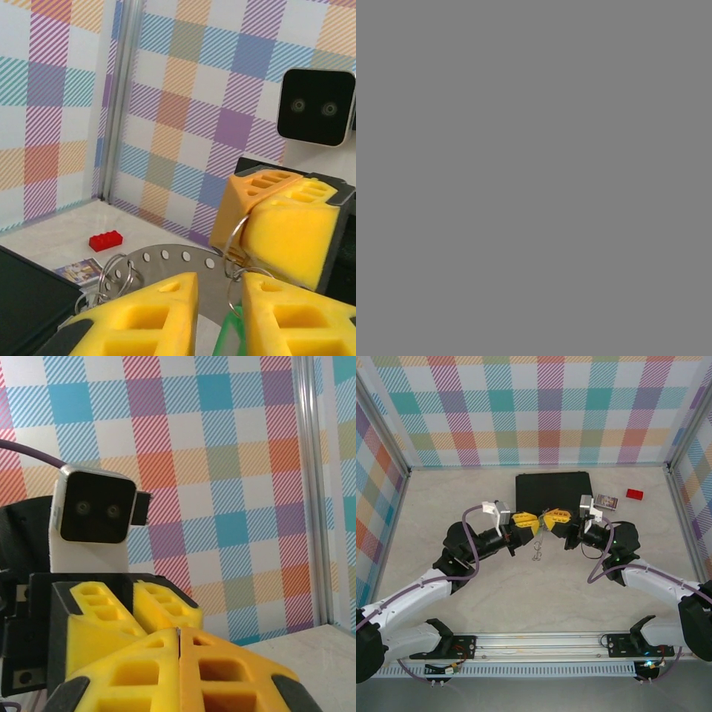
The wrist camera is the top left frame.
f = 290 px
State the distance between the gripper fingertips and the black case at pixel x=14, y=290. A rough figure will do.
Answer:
About 42 cm
